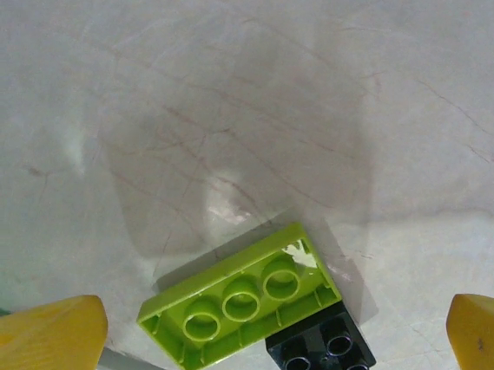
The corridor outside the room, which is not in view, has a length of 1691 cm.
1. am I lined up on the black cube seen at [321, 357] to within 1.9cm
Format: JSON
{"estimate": false}
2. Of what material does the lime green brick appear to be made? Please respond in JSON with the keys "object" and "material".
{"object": "lime green brick", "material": "plastic"}
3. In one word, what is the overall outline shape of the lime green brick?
Rectangular
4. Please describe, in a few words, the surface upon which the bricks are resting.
A pale, marble-like surface with reddish veins
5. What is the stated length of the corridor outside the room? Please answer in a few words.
1691 cm
